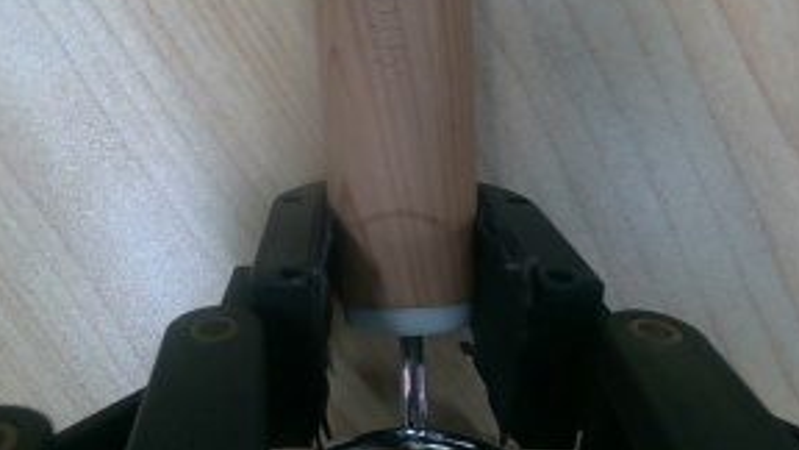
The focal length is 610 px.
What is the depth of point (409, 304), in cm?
8.6
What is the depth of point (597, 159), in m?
0.11
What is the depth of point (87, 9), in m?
0.10
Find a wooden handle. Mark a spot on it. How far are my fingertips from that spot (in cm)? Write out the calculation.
Where the fingertips would meet: at (385, 243), depth ≈ 11.2 cm
Wooden handle: at (395, 84), depth ≈ 8.1 cm
Forward = object depth - fingertip depth = 8.1 - 11.2 = -3.1 cm
Right of the fingertips ≈ -0.1 cm
Down from the fingertips ≈ -2.3 cm
Straight-line distance = √(forward² + right² + down²) = √((-3.1)² + (-0.1)² + (-2.3)²) = 3.9 cm
